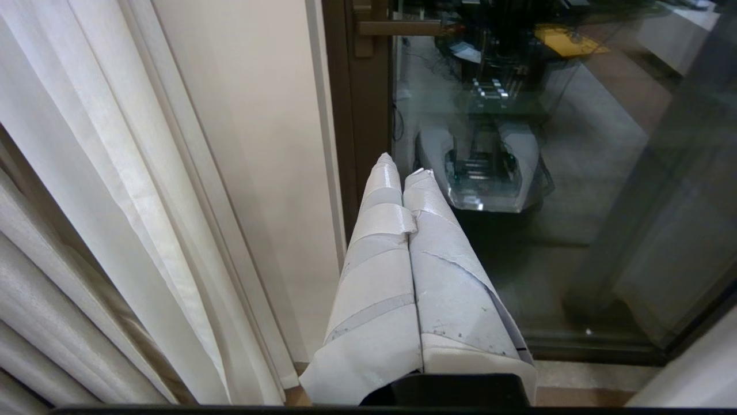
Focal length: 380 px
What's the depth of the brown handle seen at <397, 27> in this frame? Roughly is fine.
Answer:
The camera is 54 cm from the brown handle seen at <397, 27>.
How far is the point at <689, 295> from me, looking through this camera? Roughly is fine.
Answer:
Close to 99 cm.
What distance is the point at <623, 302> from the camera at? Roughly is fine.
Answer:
103 cm.
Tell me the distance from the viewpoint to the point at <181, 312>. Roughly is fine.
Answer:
Looks like 65 cm.
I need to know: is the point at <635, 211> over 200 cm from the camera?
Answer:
No
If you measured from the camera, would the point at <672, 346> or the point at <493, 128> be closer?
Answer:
The closer one is the point at <493, 128>.
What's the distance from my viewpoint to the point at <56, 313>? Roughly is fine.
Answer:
58 cm.
